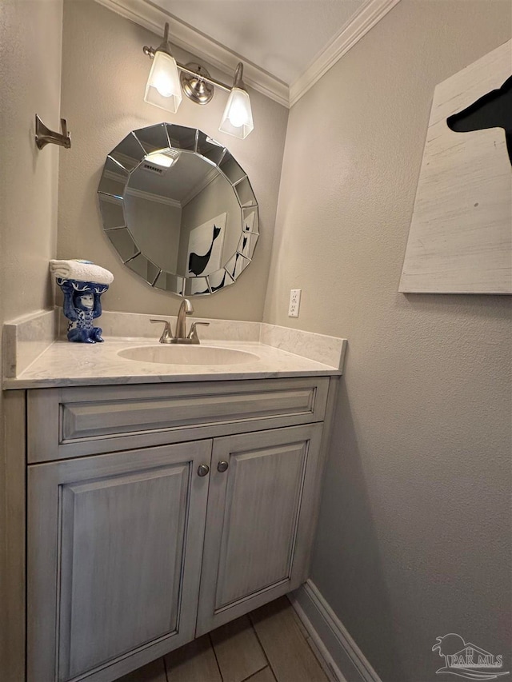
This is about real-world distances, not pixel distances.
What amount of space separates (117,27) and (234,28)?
1.40 feet

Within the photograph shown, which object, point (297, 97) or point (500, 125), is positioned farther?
point (297, 97)

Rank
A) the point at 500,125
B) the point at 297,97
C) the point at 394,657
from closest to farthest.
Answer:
the point at 500,125 < the point at 394,657 < the point at 297,97

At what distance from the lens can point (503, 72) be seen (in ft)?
2.00

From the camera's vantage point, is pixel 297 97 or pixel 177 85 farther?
pixel 297 97

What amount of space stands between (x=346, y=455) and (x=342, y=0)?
5.01 feet

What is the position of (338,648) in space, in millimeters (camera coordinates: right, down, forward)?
(272, 1022, 926)

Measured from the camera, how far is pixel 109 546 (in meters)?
0.69

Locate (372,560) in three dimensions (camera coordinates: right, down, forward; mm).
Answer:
(359, 676, 860)

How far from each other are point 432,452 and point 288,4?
4.92 ft

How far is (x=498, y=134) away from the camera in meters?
0.61

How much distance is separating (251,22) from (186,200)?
25.8 inches

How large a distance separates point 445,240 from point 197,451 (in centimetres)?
85

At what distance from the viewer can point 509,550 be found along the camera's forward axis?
58 centimetres

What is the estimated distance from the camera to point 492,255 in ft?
2.00

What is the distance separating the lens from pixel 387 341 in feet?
2.79

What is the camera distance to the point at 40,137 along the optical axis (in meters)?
0.73

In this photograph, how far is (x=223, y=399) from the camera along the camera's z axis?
794 mm

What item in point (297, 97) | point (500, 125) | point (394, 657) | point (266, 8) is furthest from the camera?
point (297, 97)

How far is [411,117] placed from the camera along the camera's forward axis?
810mm

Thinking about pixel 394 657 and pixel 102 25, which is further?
pixel 102 25

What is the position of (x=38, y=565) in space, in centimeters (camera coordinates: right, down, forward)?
(-48, 50, 62)

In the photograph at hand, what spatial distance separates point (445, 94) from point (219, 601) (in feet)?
5.26
